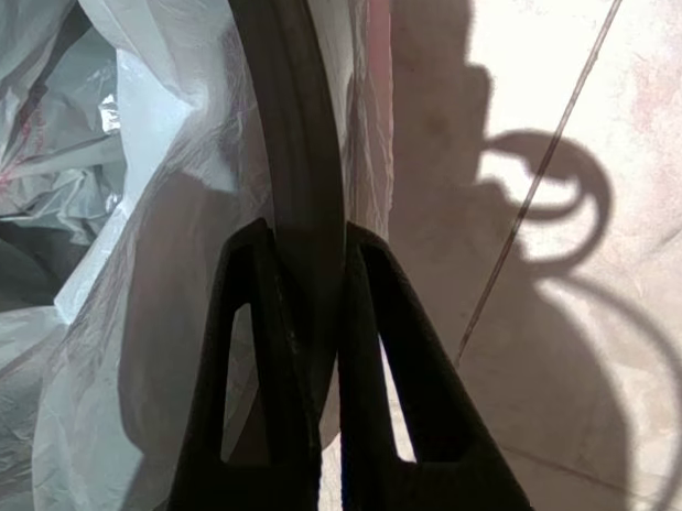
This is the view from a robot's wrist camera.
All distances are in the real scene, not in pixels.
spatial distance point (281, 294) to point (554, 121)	29.9 cm
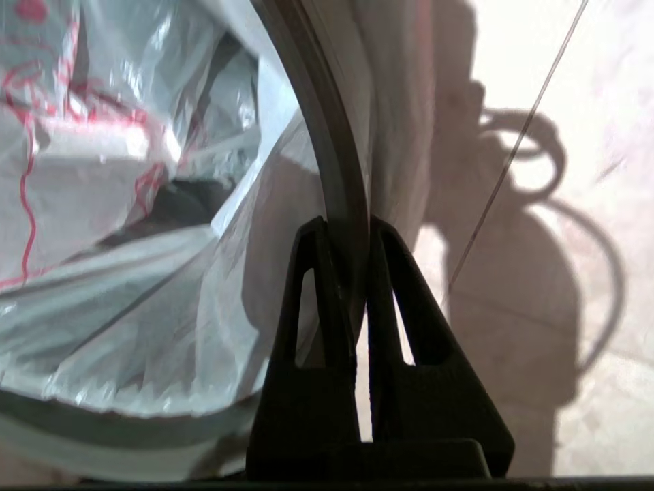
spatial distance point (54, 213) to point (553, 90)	34.8 cm
